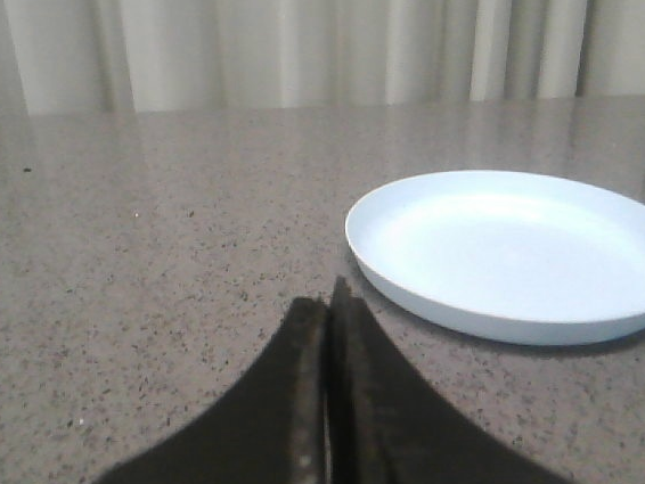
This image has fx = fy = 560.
**Question:** Report the depth difference of the spot at (14, 249) with respect to the spot at (179, 440). (in meters)
**Answer:** 0.293 metres

**Question:** Can you measure the spot at (179, 440) to the spot at (598, 468) (meters)?
**Answer:** 0.177 metres

**Question:** Find the depth of the spot at (290, 411). (in meters)
**Answer:** 0.072 metres

**Question:** quick check: the spot at (598, 468) or the spot at (90, 30) closer to cam?
**Answer:** the spot at (598, 468)

**Question:** does the camera sit more than 0.056 metres from the spot at (230, 401)
**Answer:** yes

**Question:** So how far away from us is the spot at (218, 339) in this picture (meters)?
**Answer:** 0.266 metres

**Question:** Based on this photo, what's the distance between the spot at (218, 339) and the spot at (90, 30) (meters)?
**Answer:** 0.549 metres

